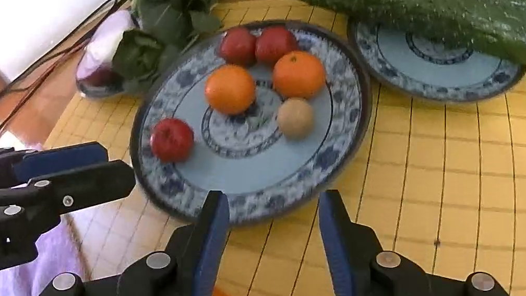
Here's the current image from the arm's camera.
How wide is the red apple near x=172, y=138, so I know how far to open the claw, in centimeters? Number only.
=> 3
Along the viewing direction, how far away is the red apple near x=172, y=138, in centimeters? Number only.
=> 20
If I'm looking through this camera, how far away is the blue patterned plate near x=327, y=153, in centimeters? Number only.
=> 19
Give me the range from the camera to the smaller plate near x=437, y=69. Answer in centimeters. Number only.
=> 21
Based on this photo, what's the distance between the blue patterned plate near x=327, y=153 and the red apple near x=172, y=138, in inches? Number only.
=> 4
